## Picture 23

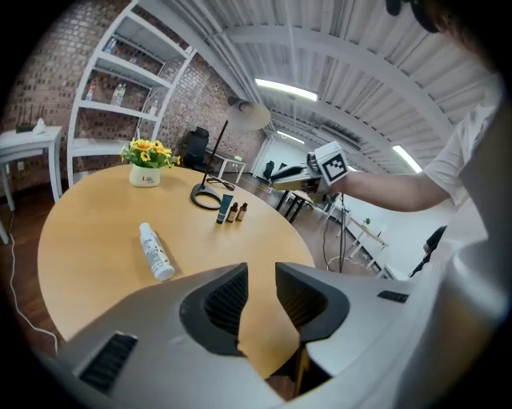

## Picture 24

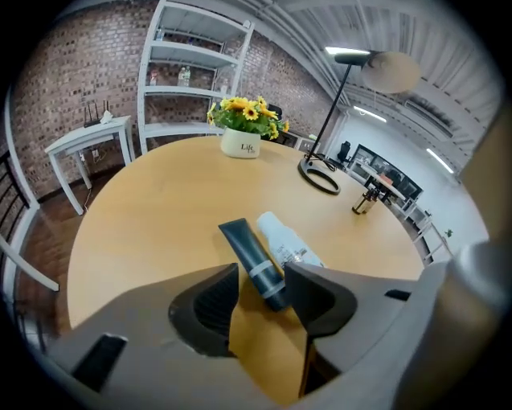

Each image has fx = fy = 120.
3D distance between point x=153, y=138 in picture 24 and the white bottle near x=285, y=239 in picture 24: 2.127 m
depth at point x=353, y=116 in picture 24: 3.457 m
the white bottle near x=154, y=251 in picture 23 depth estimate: 0.179 m
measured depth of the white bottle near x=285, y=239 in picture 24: 0.126 m
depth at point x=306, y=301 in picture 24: 0.065 m
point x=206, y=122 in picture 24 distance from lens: 1.632 m
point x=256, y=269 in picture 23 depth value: 0.306 m
